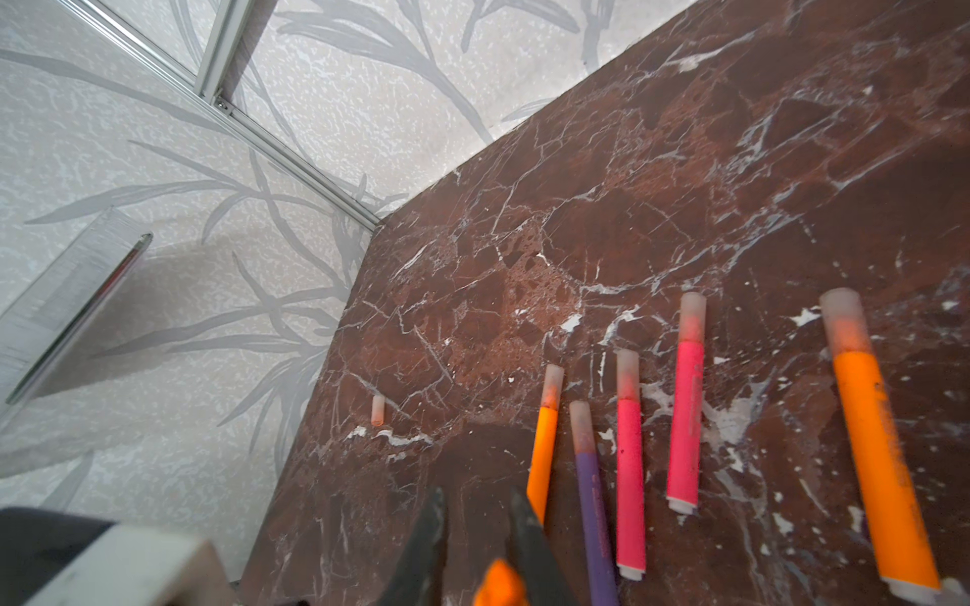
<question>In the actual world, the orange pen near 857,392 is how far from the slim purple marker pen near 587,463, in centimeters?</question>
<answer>14.6 cm</answer>
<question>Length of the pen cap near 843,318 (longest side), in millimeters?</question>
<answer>34 mm</answer>
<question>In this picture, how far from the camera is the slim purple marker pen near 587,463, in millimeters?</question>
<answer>241 mm</answer>
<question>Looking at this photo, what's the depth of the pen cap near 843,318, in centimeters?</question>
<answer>18.3 cm</answer>
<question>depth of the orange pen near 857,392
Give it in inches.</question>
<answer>6.6 in</answer>
